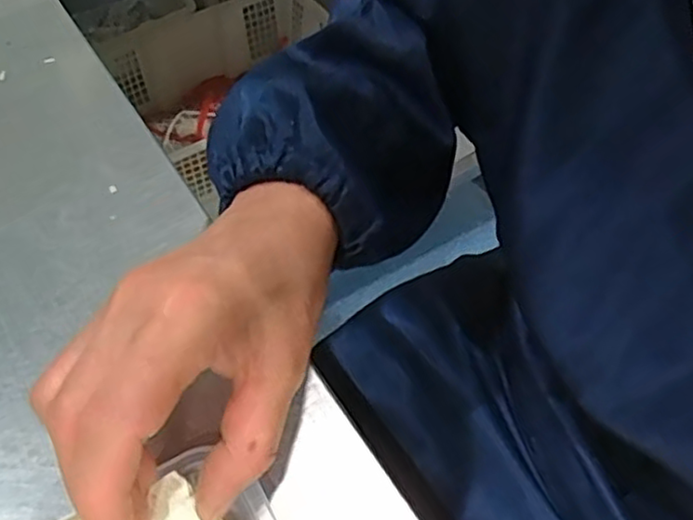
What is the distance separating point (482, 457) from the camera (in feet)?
1.360

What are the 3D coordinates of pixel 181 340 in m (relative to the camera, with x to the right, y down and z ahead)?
(-0.052, 0.025, 0.207)

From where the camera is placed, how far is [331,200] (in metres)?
0.270

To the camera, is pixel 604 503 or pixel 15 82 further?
pixel 15 82

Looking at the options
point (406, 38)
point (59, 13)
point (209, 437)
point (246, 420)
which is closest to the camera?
point (246, 420)

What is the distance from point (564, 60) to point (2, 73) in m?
0.394

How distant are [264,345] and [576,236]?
118mm

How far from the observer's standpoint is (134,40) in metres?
1.212

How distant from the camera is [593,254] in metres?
0.243

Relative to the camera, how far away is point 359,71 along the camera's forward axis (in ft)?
1.114

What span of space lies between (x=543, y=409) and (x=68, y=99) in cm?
34.9

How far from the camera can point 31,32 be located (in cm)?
47.7

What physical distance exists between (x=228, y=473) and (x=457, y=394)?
0.226 meters

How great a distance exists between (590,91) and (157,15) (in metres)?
1.173

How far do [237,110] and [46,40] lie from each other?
266 mm

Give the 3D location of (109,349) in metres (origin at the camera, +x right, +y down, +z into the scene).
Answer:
(-0.078, 0.029, 0.216)

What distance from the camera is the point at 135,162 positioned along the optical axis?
39.4cm

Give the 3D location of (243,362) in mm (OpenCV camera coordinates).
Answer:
(-36, 35, 234)

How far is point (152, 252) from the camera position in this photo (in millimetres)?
355

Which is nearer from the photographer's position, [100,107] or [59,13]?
[100,107]

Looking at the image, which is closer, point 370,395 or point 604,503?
point 604,503

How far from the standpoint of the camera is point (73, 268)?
1.125 feet

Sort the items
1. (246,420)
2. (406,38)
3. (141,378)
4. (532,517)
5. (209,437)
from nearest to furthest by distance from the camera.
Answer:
(141,378), (246,420), (209,437), (406,38), (532,517)
